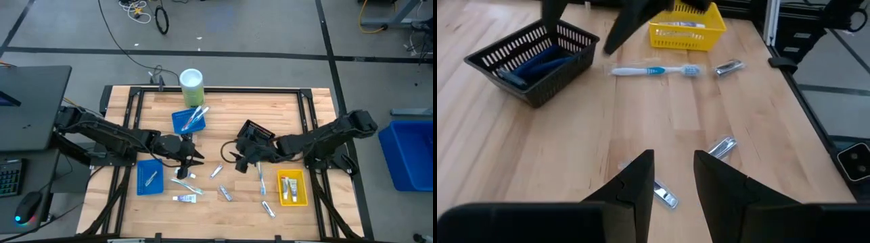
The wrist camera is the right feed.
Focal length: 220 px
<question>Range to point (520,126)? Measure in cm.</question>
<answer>about 30.0 centimetres</answer>
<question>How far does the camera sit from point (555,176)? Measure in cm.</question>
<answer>about 26.5 centimetres</answer>
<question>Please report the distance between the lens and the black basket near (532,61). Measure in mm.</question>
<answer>about 351 millimetres</answer>
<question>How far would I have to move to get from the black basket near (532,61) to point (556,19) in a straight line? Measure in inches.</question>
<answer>about 7.7 inches</answer>
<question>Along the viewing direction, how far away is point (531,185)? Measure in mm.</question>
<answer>about 256 millimetres</answer>
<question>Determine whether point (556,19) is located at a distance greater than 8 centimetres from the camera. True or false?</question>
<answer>true</answer>
